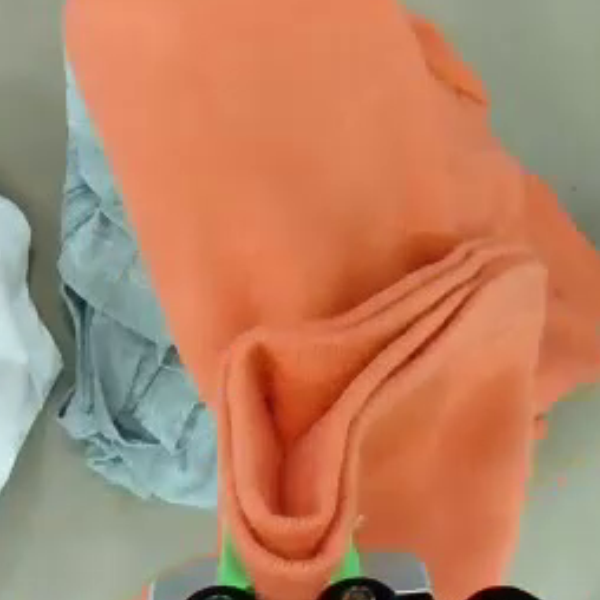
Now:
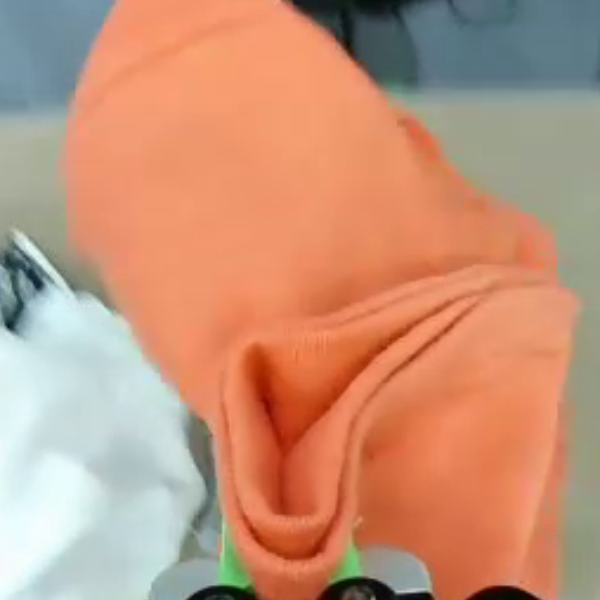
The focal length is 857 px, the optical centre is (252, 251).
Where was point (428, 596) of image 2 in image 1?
on the gripper
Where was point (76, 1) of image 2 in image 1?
out of view
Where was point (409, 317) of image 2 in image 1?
moved
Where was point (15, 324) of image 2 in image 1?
out of view
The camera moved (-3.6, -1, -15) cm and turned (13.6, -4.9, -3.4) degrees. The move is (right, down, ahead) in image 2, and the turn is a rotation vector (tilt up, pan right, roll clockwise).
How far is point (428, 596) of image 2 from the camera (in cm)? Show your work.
Same point in image 1: it moves with the camera, so can't triangulate
Depth ≈ 11.1 cm
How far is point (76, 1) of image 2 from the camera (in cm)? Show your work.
Same point in image 1: out of view, so can't triangulate
Depth ≈ 148.0 cm
